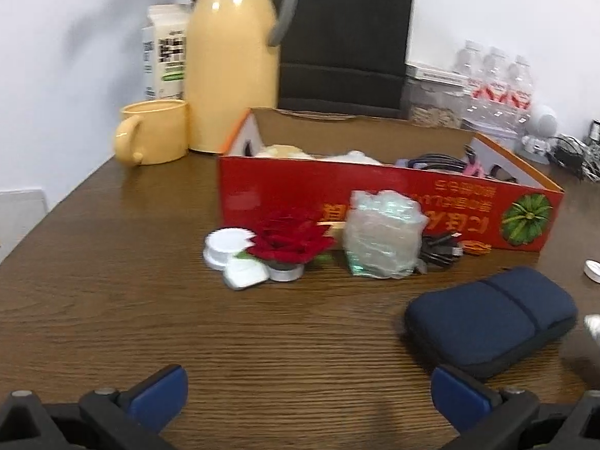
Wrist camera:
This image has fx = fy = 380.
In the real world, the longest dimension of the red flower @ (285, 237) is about 6 centimeters.
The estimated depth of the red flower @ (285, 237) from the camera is 26 centimeters.
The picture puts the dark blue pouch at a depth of 20 centimeters.
